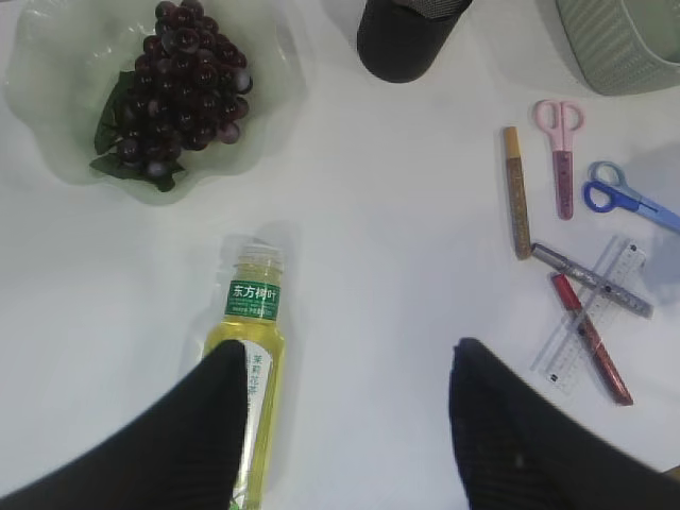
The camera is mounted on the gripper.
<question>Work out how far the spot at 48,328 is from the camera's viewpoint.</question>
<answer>16.6 inches.</answer>
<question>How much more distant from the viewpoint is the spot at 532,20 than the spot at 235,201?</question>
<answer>Around 3.2 inches, I think.</answer>
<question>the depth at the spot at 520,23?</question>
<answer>It's 21.4 inches away.</answer>
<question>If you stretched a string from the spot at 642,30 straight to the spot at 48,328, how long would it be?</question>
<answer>About 25.3 inches.</answer>
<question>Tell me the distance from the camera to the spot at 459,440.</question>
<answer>Somewhere near 4.4 inches.</answer>
